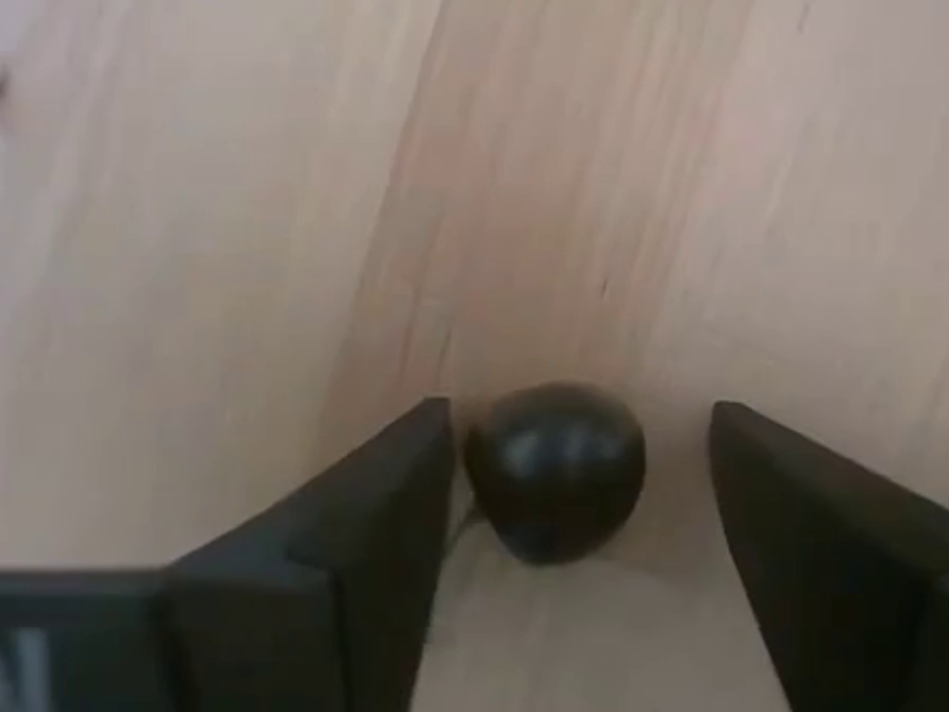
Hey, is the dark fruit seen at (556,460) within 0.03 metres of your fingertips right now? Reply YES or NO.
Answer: YES
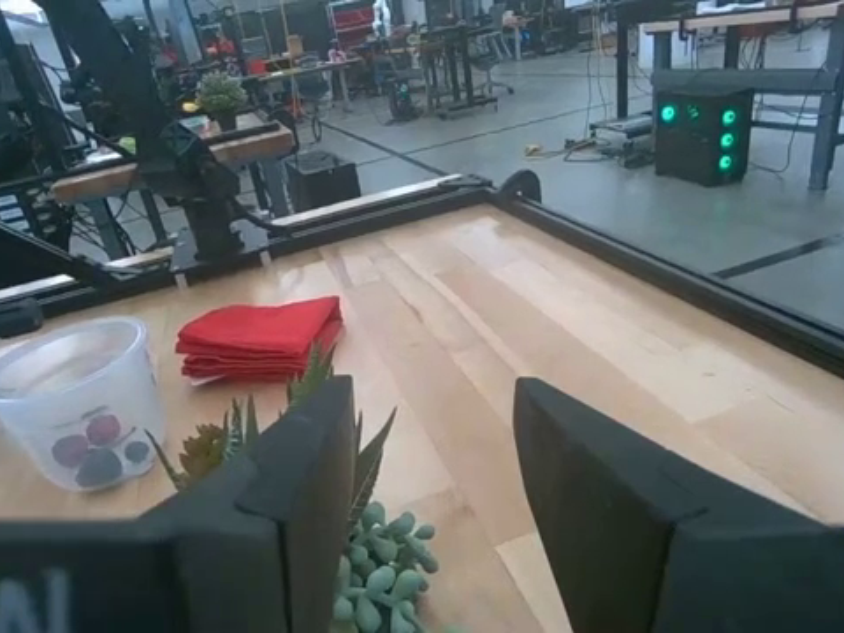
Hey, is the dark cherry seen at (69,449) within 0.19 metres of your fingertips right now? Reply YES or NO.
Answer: NO
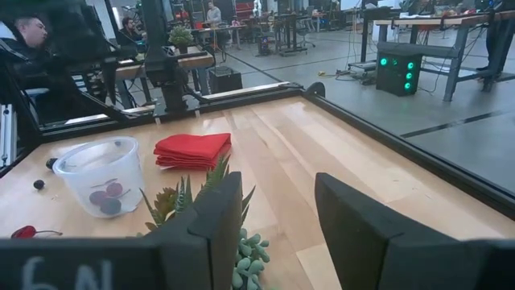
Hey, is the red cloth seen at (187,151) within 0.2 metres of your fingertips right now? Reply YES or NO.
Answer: NO
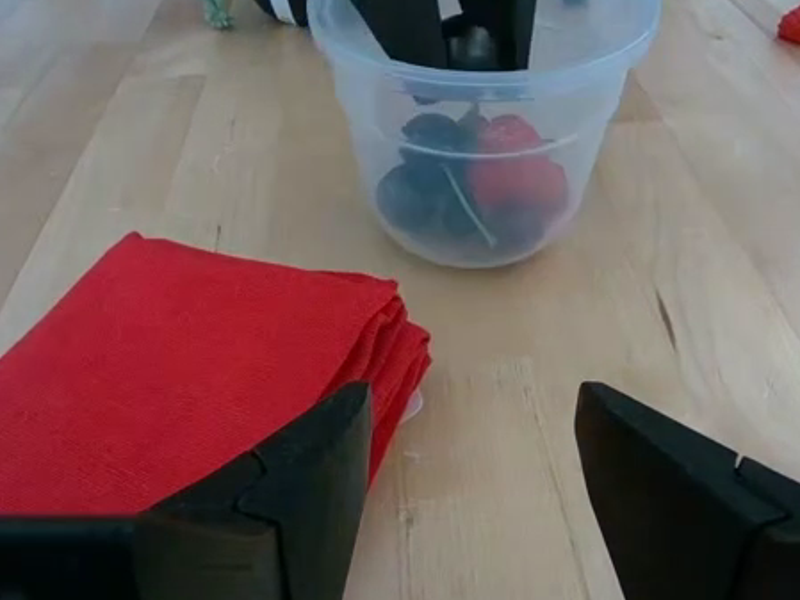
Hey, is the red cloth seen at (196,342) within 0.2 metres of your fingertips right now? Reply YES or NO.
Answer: YES
